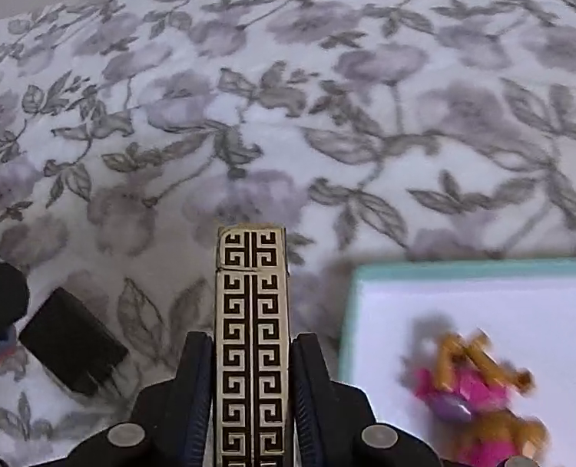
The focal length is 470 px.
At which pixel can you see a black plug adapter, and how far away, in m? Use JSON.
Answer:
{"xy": [73, 349], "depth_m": 0.234}

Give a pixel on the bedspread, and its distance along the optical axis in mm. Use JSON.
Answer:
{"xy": [314, 110], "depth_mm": 322}

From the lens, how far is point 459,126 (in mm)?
296

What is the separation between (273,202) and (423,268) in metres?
0.11

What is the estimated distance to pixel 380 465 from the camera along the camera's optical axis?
0.07m

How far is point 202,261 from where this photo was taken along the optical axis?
27.9 cm

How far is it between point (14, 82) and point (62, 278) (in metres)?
0.27

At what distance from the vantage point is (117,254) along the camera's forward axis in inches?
11.46

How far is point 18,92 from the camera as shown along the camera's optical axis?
409 millimetres

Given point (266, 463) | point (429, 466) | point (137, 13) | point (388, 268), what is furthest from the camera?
point (137, 13)

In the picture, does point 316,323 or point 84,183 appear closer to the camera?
point 316,323

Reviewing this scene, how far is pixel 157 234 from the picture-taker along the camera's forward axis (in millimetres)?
294

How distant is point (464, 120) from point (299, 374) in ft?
0.82

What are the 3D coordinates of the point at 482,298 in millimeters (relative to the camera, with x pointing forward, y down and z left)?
(236, 35, -104)

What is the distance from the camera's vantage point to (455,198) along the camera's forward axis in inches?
10.71

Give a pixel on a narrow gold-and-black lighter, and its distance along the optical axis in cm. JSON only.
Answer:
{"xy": [253, 372], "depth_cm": 11.6}

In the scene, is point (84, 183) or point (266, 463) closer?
point (266, 463)

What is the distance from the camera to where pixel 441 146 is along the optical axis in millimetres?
290

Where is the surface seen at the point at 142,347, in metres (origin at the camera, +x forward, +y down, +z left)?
(0.257, 0.066, 0.083)

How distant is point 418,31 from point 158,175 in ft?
0.77
